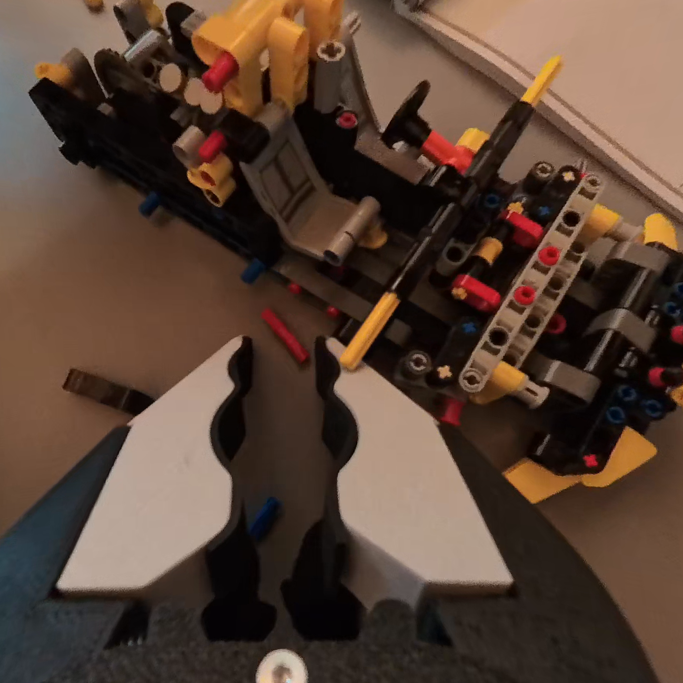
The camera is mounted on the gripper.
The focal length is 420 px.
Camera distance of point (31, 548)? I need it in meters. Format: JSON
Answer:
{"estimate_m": 0.059}
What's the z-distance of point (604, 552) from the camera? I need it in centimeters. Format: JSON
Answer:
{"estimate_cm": 14.3}
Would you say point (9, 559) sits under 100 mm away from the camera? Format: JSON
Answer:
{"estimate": true}
